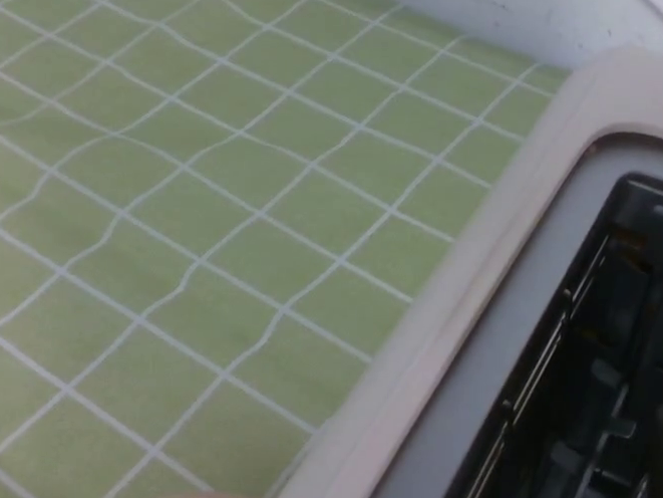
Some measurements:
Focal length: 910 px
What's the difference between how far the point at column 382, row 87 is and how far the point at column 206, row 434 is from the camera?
141mm farther.
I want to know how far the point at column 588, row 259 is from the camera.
I'd say 200mm.
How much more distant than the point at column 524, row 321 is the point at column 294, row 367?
Just about 192mm.
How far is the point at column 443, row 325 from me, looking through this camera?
183mm from the camera.
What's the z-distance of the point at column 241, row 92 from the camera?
Maybe 505mm.
